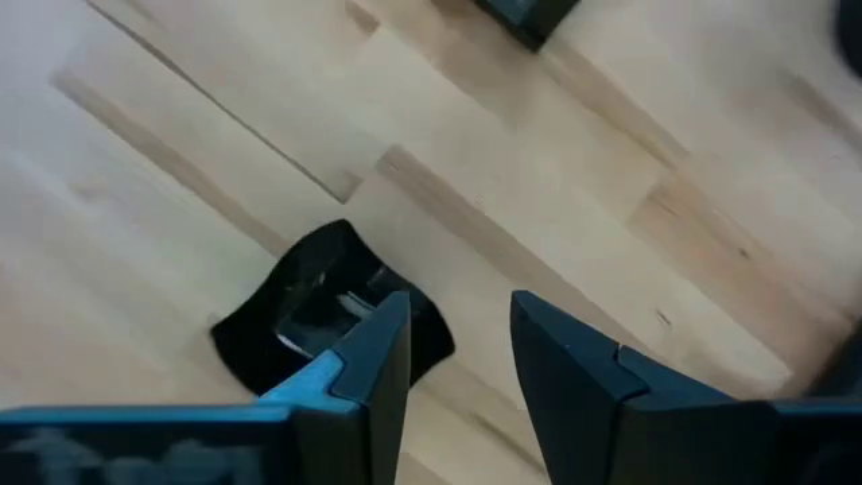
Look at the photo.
Looking down the gripper's axis, the fingertips are behind the small black plate at (317, 317) by 8.9 cm.
The off-center distance of the small black plate at (317, 317) from the gripper centerline is 6.5 cm left.
